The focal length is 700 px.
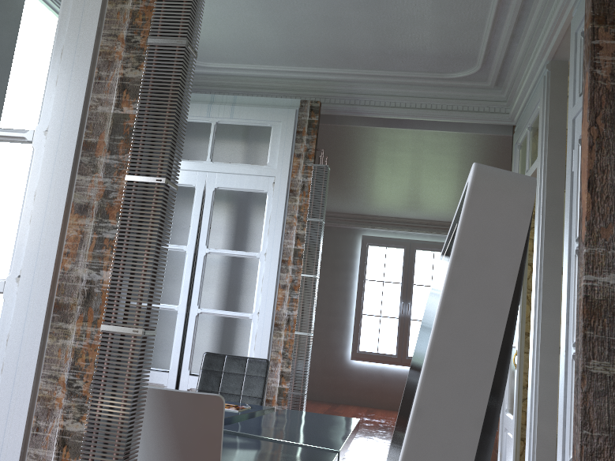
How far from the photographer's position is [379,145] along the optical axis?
7.06 metres

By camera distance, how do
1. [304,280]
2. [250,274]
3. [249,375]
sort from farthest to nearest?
[250,274], [304,280], [249,375]

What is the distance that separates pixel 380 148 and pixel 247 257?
264 cm

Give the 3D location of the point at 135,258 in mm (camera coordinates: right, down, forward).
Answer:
(-471, 76, 1918)

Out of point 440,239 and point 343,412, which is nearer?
point 343,412

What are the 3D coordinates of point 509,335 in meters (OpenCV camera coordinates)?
(0.07, 0.04, 0.25)

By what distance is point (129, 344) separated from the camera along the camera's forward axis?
1874mm

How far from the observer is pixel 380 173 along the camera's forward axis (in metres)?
8.30

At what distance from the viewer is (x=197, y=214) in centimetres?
515

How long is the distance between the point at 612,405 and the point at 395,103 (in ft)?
13.1

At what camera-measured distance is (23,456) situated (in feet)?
6.09

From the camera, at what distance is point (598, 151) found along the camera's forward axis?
1643mm

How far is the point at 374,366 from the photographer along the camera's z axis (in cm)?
1124

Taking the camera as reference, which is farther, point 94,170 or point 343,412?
point 343,412

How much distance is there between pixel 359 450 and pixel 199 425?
17.2 feet

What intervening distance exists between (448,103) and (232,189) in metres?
1.76

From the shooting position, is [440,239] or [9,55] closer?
[9,55]

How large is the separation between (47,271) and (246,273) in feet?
11.5

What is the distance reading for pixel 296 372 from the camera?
4858 mm

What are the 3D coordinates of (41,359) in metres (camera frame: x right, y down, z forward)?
(-0.71, 0.34, 1.89)

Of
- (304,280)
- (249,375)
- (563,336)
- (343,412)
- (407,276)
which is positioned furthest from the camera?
(407,276)

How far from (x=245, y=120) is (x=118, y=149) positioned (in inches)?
131

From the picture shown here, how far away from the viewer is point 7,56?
206 cm
